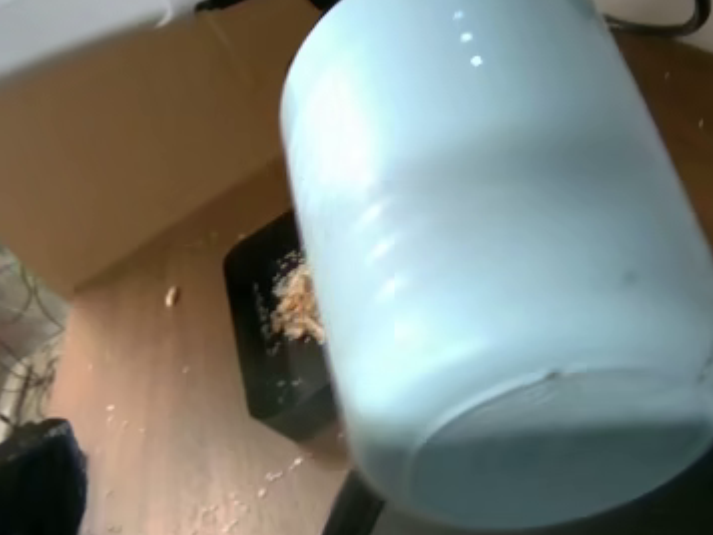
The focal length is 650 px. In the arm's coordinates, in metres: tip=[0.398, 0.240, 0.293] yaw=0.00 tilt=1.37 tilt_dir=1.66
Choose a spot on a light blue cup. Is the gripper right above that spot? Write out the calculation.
Light blue cup: at (539, 349)
Where the gripper would land: (397, 470)
Gap right in the picture ≈ 0.027 m
Gap up in the picture ≈ 0.001 m
Picture right, in the arm's axes = (cos(yaw), sin(yaw)) = (cos(0.00), sin(0.00)) = (1.000, 0.000)
Picture up, in the arm's axes = (-sin(yaw), cos(yaw)) = (0.000, 1.000)
Move = gap right × picture right + gap up × picture up = 0.027 × (1.000, 0.000) + 0.001 × (0.000, 1.000) = (0.027, 0.001) m
New position = tip + move = (0.398, 0.240) + (0.027, 0.001) = (0.425, 0.241) m
Distance to move = √(0.027² + 0.001²) = 0.027 m
Lined up (within 0.02 m)? 0.027 ≥ 0.02, so no
